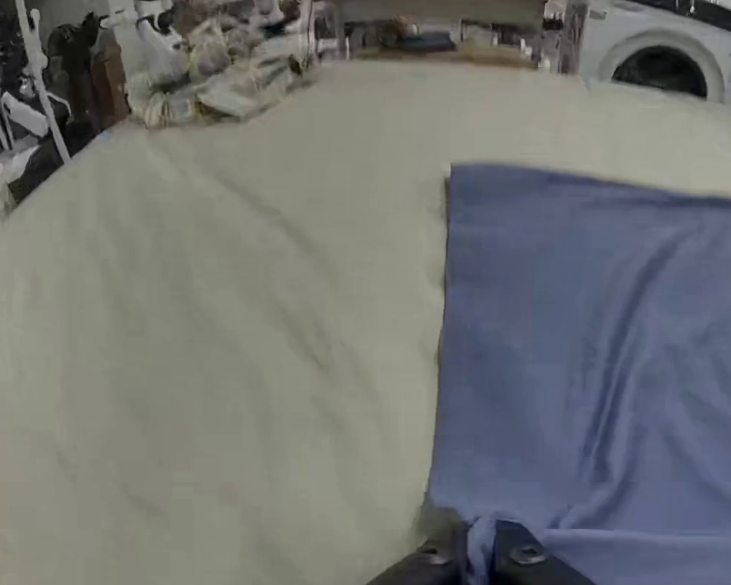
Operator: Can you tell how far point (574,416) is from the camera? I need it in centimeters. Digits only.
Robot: 21
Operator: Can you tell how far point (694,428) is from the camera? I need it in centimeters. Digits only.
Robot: 18
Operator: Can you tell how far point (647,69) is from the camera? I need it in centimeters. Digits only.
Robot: 101
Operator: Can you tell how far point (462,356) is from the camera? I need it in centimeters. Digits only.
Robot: 25
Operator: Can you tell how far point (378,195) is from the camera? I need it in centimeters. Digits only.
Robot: 40
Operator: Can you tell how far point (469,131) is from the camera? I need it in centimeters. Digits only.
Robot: 51
